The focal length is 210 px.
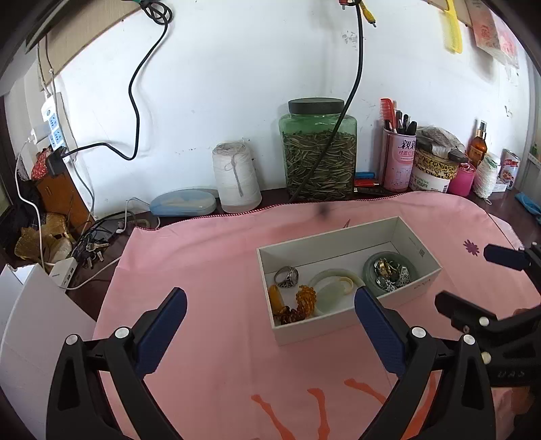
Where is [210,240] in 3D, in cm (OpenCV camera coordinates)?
(-8.9, 1.5, 29.4)

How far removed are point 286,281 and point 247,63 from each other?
330 mm

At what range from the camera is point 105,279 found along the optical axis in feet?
0.919

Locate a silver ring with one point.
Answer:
(286, 276)

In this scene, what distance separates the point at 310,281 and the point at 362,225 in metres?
0.089

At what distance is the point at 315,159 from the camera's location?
0.287m

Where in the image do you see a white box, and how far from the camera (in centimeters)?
(338,325), 17.1 centimeters

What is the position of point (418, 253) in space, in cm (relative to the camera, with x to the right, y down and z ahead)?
(17.3, 2.7, 19.9)

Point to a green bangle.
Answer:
(370,270)

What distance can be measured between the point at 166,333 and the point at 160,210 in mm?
358

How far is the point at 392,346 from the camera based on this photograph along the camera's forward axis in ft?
0.209

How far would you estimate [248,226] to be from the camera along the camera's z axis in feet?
0.947

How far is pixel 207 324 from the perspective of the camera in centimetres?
20.6

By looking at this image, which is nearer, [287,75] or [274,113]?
[287,75]

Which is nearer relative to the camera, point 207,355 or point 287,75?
point 207,355

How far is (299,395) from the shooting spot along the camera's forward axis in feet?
0.458

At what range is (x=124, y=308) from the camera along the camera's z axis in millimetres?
219

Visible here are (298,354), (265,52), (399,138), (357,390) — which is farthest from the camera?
(399,138)

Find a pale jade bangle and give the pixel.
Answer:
(333, 290)

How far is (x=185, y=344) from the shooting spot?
0.616ft

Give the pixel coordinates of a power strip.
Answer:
(64, 270)

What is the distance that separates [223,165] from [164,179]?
170 millimetres
